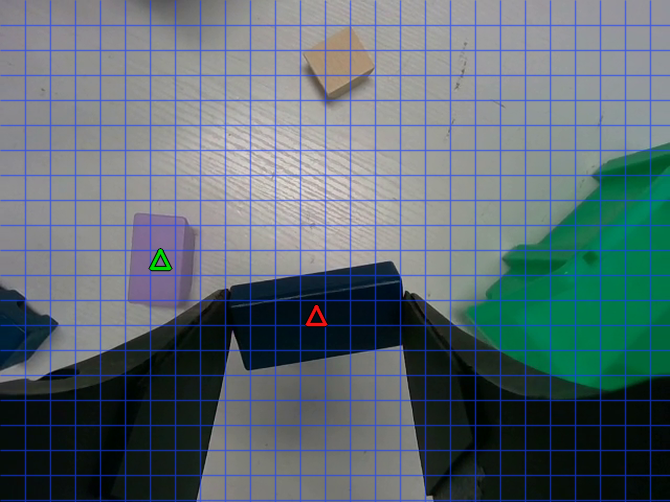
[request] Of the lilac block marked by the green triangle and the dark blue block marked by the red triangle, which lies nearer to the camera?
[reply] The dark blue block is closer to the camera.
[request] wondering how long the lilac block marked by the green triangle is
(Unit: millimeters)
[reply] Around 54 millimetres long.
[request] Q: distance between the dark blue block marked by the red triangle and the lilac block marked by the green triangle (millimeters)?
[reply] It comes to 140 millimetres.
